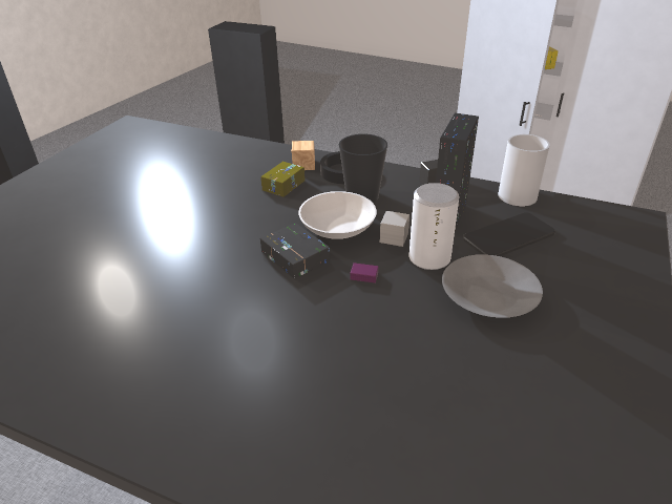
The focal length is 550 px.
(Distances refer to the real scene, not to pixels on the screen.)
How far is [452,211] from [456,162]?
4.03 inches

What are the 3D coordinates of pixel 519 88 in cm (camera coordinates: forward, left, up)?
(234.2, -77.8, 69.4)

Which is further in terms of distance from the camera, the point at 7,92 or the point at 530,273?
the point at 7,92

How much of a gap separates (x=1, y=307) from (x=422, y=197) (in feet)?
2.084

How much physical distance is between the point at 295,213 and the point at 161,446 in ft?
1.618

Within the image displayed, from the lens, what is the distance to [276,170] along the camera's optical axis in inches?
41.88

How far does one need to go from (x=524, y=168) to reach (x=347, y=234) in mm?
339

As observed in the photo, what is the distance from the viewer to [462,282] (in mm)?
826

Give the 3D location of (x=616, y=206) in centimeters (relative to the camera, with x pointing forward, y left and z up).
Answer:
(100.0, -50.9, 8.3)

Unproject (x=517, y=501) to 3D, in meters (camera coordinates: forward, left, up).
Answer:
(0.558, -0.183, -0.252)

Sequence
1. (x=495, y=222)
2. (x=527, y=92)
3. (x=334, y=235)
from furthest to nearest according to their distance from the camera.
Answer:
(x=527, y=92) → (x=495, y=222) → (x=334, y=235)

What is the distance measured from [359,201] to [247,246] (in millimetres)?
215

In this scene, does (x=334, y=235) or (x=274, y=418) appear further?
(x=334, y=235)

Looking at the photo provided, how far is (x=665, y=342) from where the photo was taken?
2.392 feet

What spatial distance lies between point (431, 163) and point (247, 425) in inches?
24.62

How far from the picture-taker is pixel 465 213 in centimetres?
98.8

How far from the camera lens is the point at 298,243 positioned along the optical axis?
2.871 ft

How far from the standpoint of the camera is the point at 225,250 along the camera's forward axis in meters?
0.910

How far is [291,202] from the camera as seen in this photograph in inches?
40.53

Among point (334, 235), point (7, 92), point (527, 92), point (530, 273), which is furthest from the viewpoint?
point (527, 92)

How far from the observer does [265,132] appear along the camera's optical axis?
2873 millimetres

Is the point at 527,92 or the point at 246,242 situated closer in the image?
the point at 246,242

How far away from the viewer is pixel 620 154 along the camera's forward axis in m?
2.421
